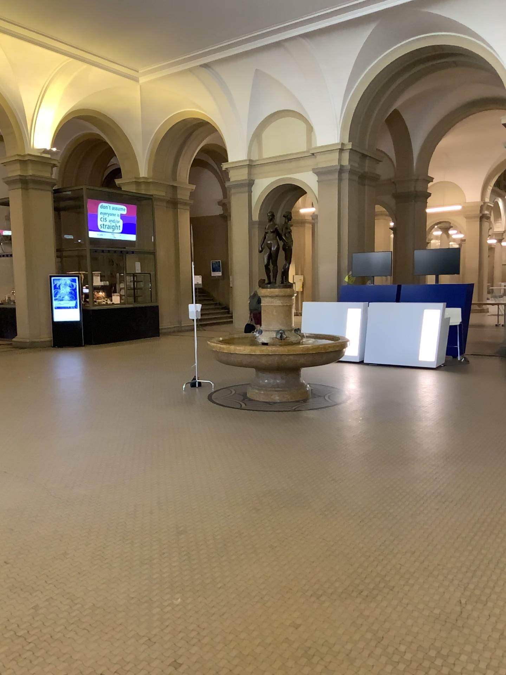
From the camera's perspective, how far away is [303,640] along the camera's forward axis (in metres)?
2.48

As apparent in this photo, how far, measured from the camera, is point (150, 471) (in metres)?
4.65

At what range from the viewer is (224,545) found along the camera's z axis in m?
3.37

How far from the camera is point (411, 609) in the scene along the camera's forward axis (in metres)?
2.69

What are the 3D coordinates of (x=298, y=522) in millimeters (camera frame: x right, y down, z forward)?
(302, 1262, 3682)

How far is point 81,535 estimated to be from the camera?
11.6 ft

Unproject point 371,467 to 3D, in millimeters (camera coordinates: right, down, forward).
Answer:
(1000, 1141, 4680)

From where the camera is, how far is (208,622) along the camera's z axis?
2621mm

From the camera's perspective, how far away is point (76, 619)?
8.72 ft

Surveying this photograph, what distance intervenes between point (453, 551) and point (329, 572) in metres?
0.77

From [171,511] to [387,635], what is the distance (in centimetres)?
180

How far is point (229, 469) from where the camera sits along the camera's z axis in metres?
4.70

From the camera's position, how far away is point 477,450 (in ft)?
16.3

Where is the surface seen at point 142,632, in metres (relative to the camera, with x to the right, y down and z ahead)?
(-0.50, 1.38, 2.55)
